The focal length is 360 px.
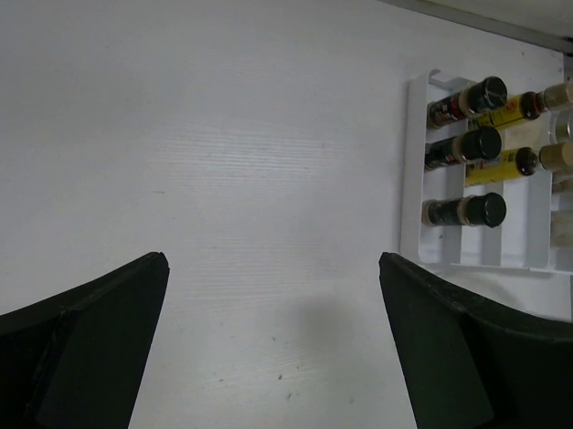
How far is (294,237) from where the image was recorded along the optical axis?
43.0cm

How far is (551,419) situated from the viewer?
0.058 meters

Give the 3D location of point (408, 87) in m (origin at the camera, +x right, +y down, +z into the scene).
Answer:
(0.174, -0.180, 0.507)

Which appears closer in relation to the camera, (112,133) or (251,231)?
(112,133)

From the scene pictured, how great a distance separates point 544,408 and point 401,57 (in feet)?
1.726

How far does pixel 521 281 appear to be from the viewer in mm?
583

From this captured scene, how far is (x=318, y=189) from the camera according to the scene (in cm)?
44.5

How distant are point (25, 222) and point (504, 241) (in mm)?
637

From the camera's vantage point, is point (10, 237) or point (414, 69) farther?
point (414, 69)

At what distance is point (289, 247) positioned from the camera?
1.400 feet

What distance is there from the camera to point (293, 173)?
0.433 m

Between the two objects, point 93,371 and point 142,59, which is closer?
point 93,371

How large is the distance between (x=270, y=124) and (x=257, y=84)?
0.049 m

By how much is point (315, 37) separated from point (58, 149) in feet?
1.054

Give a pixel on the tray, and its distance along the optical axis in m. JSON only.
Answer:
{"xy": [414, 179], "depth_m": 0.477}

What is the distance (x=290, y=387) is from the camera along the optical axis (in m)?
0.420

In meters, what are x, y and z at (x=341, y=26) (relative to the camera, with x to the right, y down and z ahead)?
(0.072, -0.245, 0.468)

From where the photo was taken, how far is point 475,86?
428 mm
